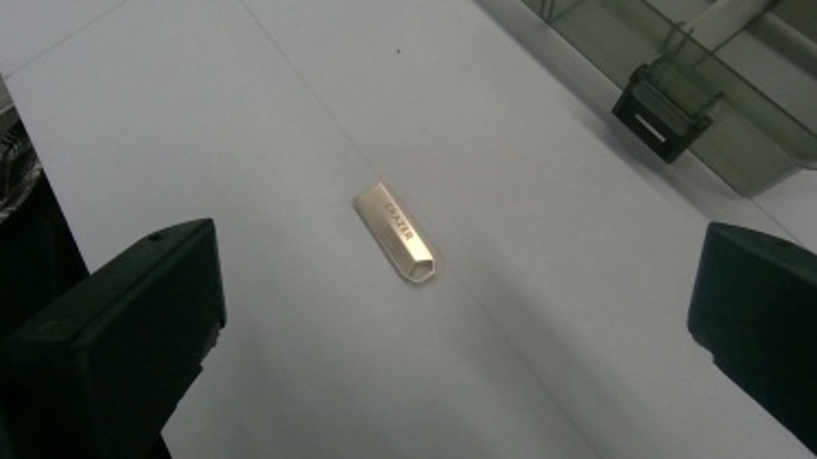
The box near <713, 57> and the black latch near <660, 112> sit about 2.1 cm from each other.
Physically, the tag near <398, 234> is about 3.9 cm in length.
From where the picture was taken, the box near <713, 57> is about 12.7 cm away.
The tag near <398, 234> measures 1.3 cm across.
